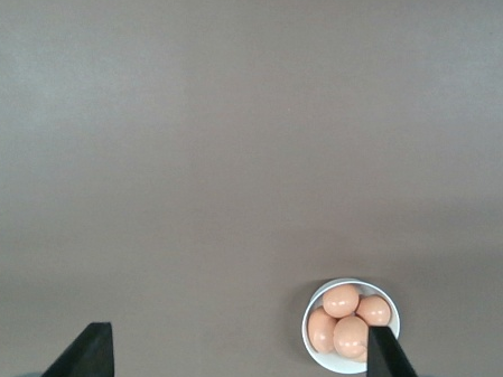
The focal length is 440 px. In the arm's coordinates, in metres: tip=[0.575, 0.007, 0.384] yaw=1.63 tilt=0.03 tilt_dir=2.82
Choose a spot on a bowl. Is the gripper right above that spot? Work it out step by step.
Bowl: pixel (331, 360)
Spot straight below the gripper: (258, 197)
Offset right in the image ≈ 0.086 m
Offset up in the image ≈ -0.196 m
Image right, in the arm's axes = (cos(yaw), sin(yaw)) = (cos(1.63), sin(1.63)) = (-0.059, 0.998)
Image up, in the arm's axes = (-sin(yaw), cos(yaw)) = (-0.998, -0.059)
Move = offset right × image right + offset up × image up = 0.086 × (-0.059, 0.998) + (-0.196) × (-0.998, -0.059) = (0.191, 0.097) m
Target = tip + move = (0.575, 0.007) + (0.191, 0.097) = (0.766, 0.104) m
Length of the move = √(0.191² + 0.097²) = 0.214 m
Lined up (within 0.02 m)? 0.214 ≥ 0.02, so no
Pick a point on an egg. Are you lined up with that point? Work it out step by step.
Egg: pixel (341, 301)
Spot straight below the gripper: (258, 197)
Offset right in the image ≈ 0.097 m
Offset up in the image ≈ -0.120 m
Image right, in the arm's axes = (cos(yaw), sin(yaw)) = (cos(1.63), sin(1.63)) = (-0.059, 0.998)
Image up, in the arm's axes = (-sin(yaw), cos(yaw)) = (-0.998, -0.059)
Move = offset right × image right + offset up × image up = 0.097 × (-0.059, 0.998) + (-0.120) × (-0.998, -0.059) = (0.114, 0.104) m
Target = tip + move = (0.575, 0.007) + (0.114, 0.104) = (0.689, 0.111) m
Length of the move = √(0.114² + 0.104²) = 0.154 m
Lined up (within 0.02 m)? 0.154 ≥ 0.02, so no
